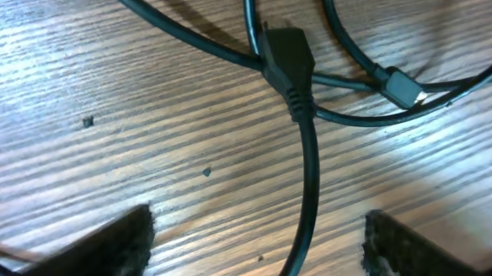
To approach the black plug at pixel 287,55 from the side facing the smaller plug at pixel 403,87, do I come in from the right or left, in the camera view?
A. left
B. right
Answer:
B. right
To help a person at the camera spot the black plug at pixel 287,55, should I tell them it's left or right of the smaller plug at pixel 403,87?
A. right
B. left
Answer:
B. left
